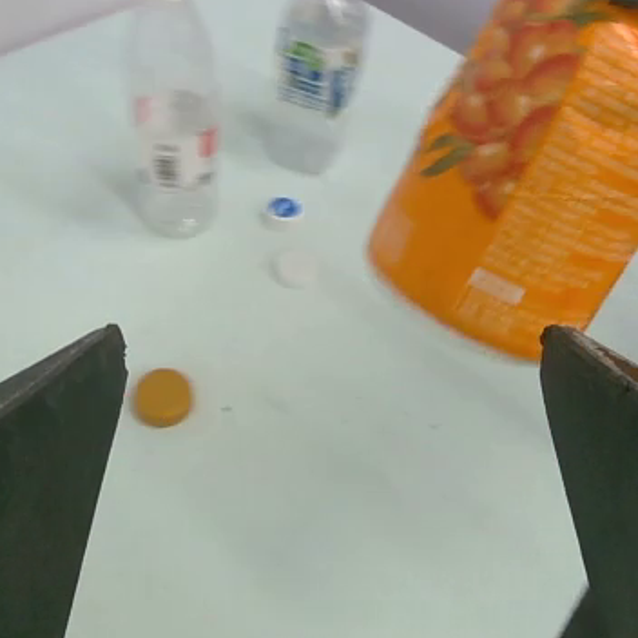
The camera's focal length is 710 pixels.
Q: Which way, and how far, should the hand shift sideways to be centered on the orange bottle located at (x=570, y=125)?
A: right by 5.0 centimetres
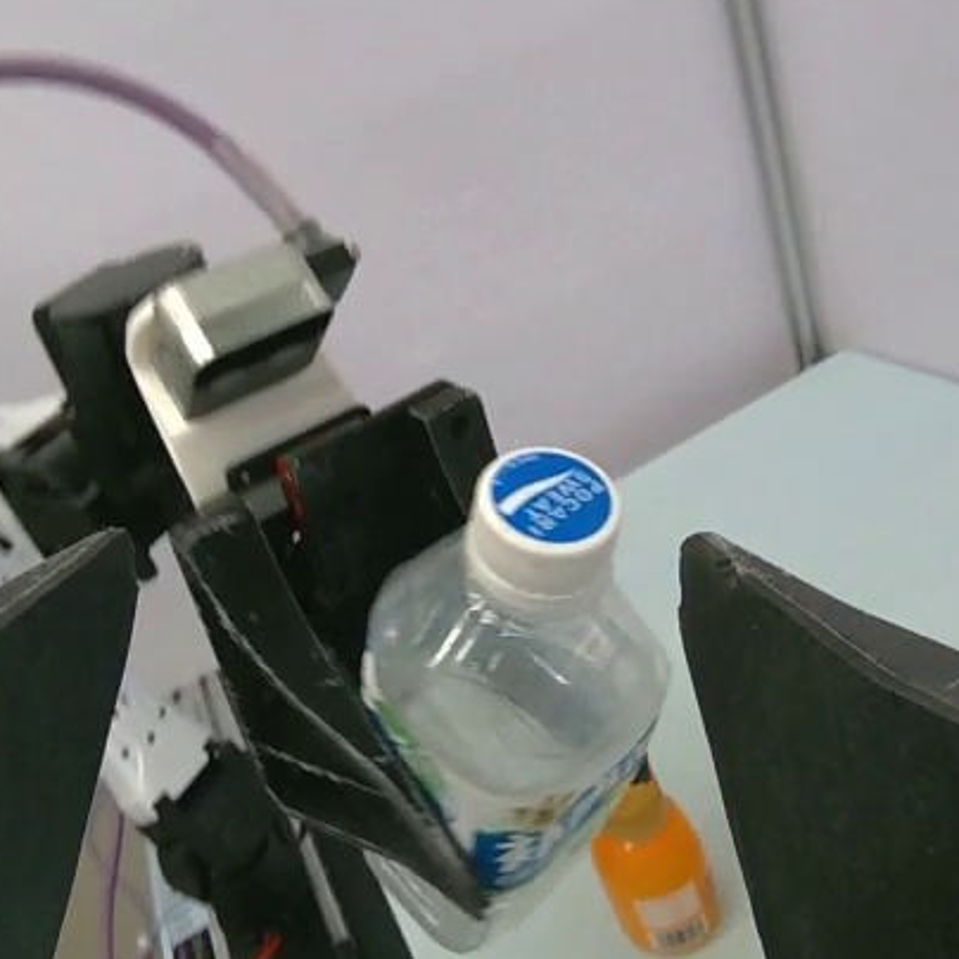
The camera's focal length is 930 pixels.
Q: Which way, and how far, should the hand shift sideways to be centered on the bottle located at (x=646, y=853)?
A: right by 12.8 centimetres
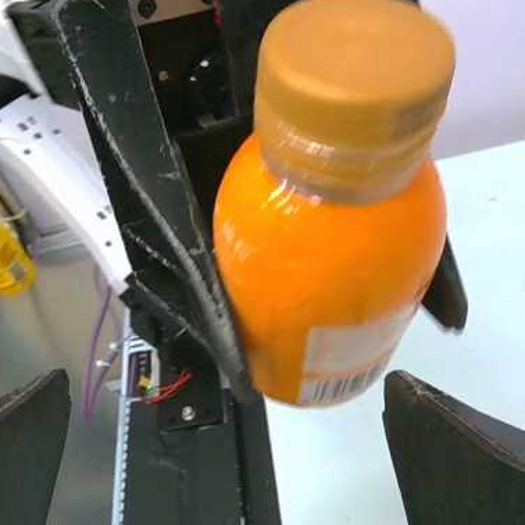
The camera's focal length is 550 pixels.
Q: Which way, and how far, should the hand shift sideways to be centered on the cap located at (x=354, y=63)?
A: right by 2.6 centimetres
